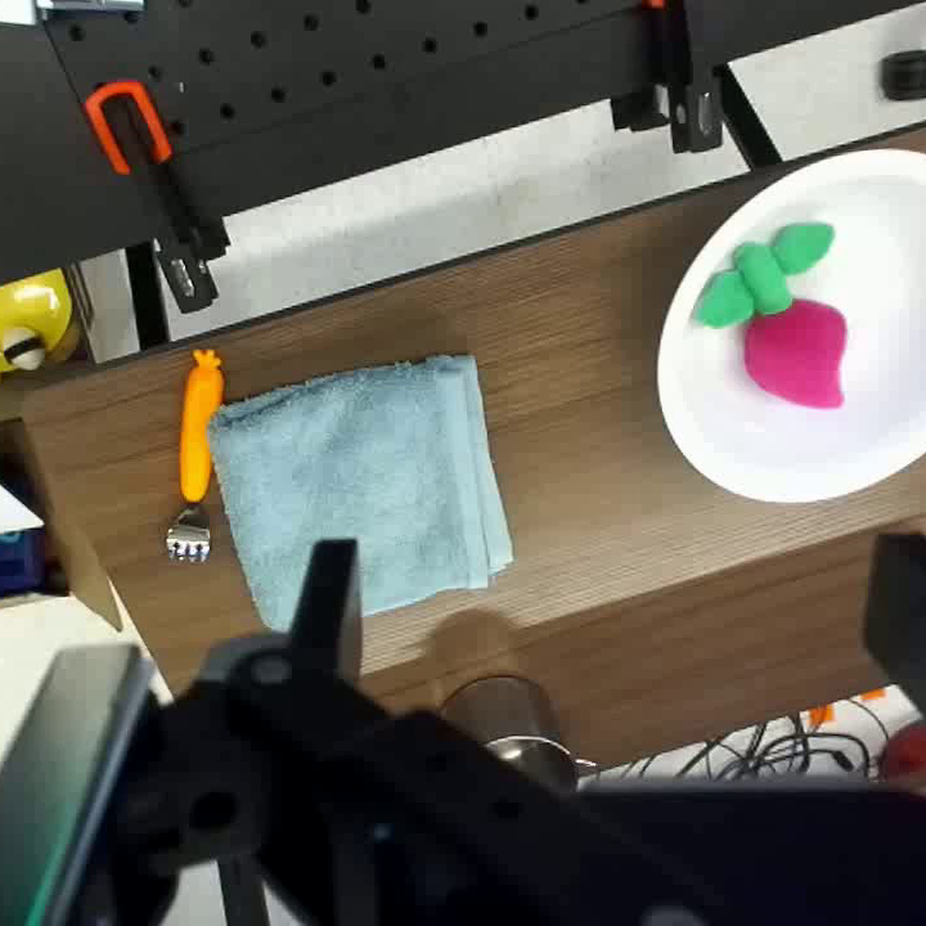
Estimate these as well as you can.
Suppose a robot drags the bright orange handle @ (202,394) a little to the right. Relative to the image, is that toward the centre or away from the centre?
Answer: Toward the centre.
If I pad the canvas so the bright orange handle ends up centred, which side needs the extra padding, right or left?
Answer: Left.
